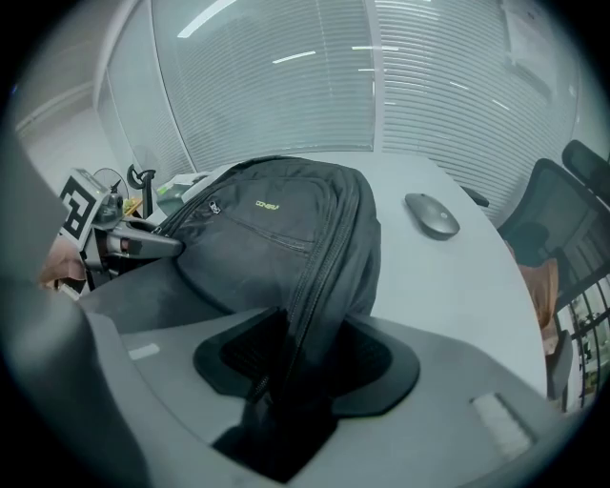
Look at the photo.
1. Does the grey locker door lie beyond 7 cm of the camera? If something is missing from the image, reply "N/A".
N/A
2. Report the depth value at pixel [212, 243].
16.7 cm
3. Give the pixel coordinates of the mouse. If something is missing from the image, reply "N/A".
[431, 214]
